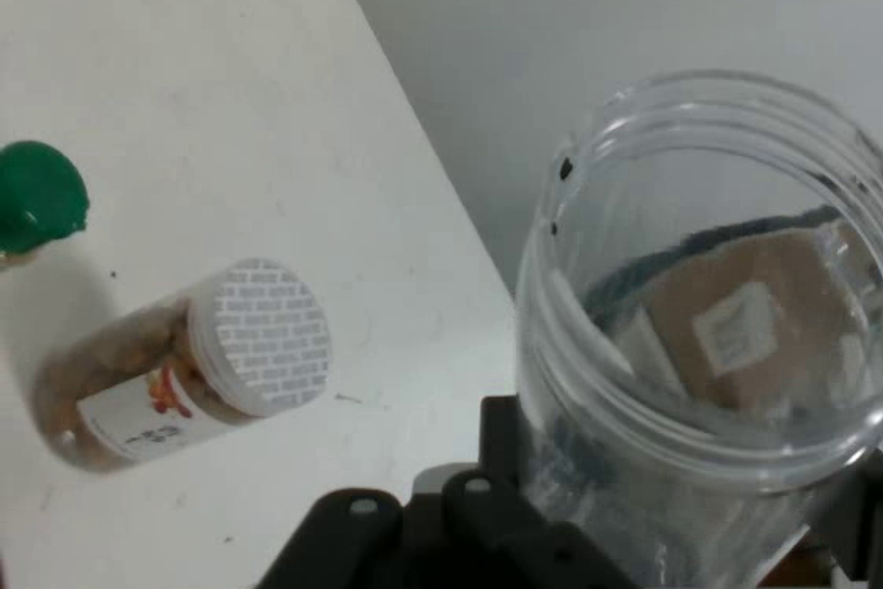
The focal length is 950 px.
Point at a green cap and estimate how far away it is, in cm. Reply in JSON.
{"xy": [36, 192], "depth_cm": 33.5}
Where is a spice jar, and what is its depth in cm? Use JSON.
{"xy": [189, 372], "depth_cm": 37.3}
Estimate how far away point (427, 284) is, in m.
0.719
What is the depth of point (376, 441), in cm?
61.0
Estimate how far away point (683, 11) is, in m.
0.953
